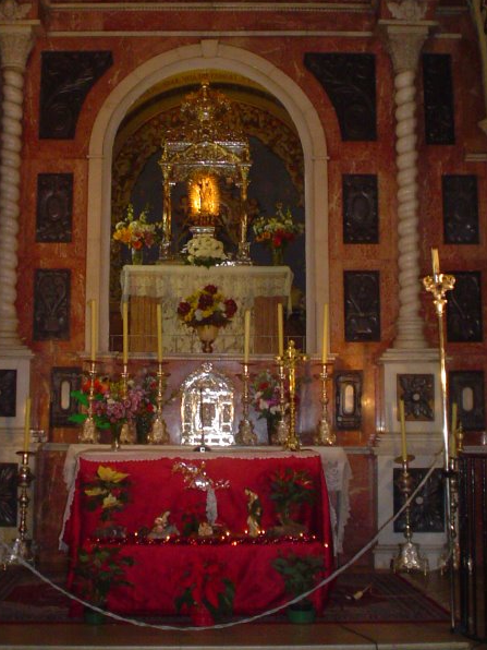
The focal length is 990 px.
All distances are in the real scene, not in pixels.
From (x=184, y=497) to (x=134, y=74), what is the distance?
515cm

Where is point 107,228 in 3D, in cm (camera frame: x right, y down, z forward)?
(-142, -101, 1032)

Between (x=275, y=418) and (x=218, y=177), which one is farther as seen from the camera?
(x=218, y=177)

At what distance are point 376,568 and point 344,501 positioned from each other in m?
0.77

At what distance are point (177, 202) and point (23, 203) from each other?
3938 millimetres

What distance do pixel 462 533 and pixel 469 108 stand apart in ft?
19.4

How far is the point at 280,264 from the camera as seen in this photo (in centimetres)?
1116

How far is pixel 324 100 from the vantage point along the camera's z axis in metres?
10.5

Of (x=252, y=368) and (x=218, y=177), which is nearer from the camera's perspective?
(x=252, y=368)

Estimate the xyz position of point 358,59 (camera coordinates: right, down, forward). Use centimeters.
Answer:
(123, -282, 1055)

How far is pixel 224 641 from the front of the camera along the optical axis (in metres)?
5.70

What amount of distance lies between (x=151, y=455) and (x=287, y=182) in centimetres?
782

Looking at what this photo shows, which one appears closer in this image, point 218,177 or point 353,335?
point 353,335

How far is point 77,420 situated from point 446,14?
231 inches

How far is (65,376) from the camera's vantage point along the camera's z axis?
991 centimetres

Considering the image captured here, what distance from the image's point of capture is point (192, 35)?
10.5 metres

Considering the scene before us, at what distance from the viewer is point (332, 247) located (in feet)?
33.6

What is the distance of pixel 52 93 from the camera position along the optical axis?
409 inches

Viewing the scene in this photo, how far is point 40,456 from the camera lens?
9.63 metres

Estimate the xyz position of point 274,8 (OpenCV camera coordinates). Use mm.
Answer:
(324, -3365, 10505)

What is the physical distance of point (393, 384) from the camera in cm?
977
